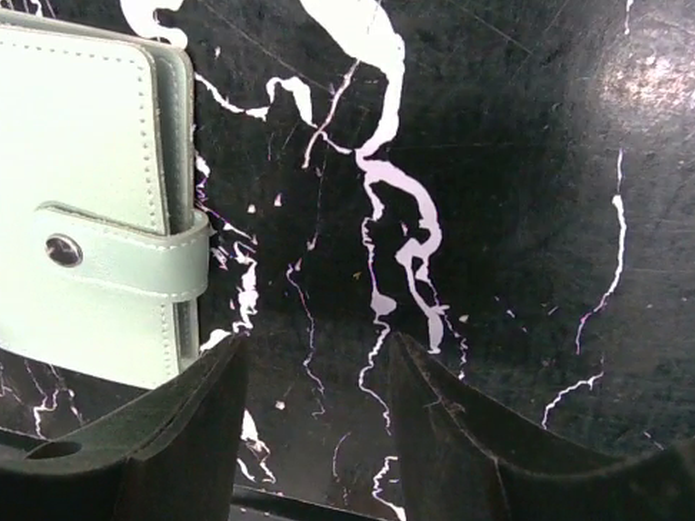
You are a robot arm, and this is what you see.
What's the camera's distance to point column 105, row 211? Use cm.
About 13.7cm.

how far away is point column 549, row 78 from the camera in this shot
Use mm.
About 112mm.

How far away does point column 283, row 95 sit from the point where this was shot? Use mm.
About 127mm.

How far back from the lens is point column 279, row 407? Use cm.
About 18.8cm.

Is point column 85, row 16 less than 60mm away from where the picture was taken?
No.

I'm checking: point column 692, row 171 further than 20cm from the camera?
No.

